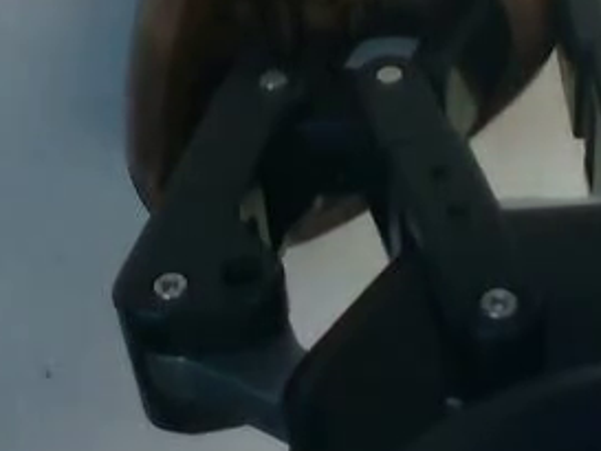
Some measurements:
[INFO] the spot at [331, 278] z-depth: 34cm
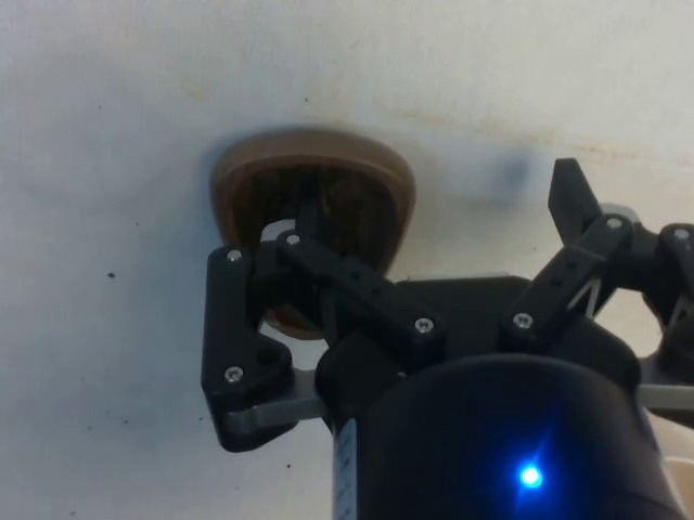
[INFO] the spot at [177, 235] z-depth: 28cm
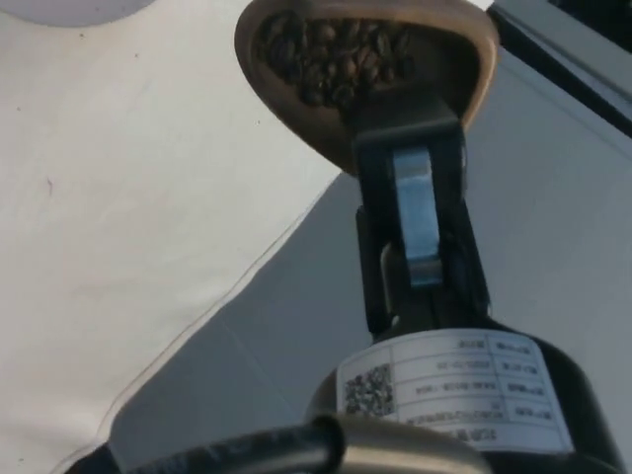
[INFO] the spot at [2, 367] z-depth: 48cm
